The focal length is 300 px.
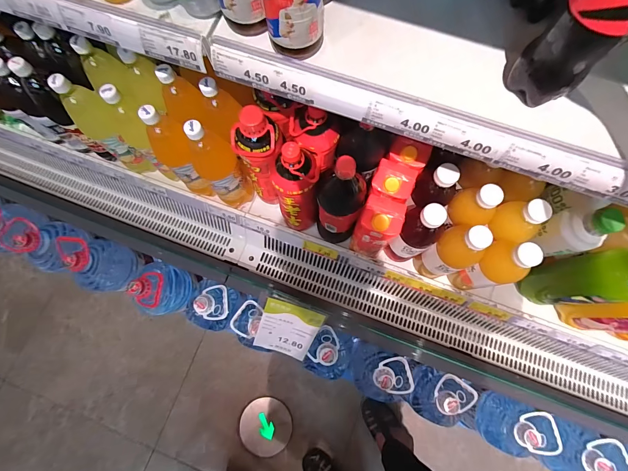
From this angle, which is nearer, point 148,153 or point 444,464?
point 148,153

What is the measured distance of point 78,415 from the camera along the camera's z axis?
1.040 meters

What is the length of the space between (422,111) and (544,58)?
0.124 m

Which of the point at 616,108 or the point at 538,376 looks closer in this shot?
the point at 616,108

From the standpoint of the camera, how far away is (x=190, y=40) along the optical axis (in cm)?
40.2

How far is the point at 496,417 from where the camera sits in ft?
2.722

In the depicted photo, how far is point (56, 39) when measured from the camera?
22.10 inches

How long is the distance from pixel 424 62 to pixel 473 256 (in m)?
0.351

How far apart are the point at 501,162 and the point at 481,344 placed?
59.0 centimetres

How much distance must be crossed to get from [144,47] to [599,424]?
49.43 inches

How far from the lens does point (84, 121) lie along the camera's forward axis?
57.9 cm

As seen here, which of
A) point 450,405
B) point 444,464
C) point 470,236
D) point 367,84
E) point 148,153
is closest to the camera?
point 367,84

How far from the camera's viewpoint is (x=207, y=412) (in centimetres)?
103.9

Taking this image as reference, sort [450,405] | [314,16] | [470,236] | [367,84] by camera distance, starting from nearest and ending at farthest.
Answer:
[314,16] → [367,84] → [470,236] → [450,405]

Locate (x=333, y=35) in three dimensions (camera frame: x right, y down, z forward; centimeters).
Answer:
(2.5, -25.9, 39.2)

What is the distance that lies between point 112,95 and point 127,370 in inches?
36.73

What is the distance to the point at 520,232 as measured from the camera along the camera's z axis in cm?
56.5

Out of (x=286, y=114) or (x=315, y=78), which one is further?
(x=286, y=114)

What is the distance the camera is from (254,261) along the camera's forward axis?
2.701 feet

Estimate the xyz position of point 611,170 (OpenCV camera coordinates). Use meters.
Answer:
(0.342, -0.074, 0.349)

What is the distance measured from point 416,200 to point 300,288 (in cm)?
37.7

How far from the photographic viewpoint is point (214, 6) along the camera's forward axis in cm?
38.8

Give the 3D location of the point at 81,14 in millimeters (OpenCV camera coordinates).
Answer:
(-317, -301, 413)
